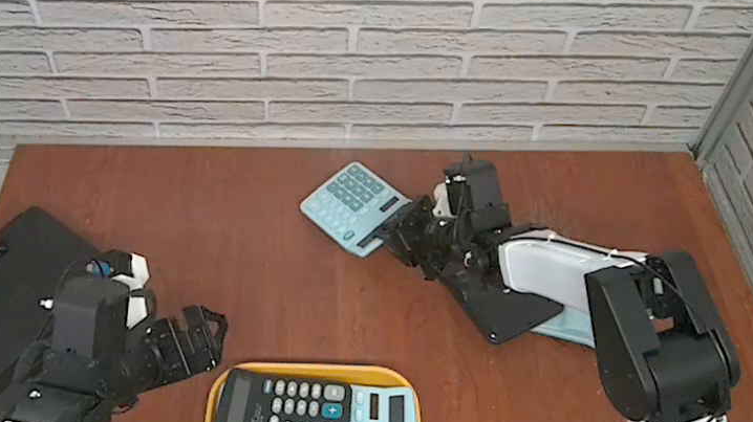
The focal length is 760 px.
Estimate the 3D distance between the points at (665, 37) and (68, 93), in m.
0.907
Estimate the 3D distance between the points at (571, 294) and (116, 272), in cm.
44.2
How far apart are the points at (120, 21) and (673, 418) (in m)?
0.867
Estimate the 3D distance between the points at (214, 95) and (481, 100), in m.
0.424
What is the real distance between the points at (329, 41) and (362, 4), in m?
0.073
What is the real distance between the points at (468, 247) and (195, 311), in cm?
31.7
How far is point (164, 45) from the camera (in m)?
1.128
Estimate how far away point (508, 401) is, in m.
0.956
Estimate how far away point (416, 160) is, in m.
1.220
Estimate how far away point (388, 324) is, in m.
1.021
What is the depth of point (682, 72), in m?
1.163
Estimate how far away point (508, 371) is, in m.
0.982
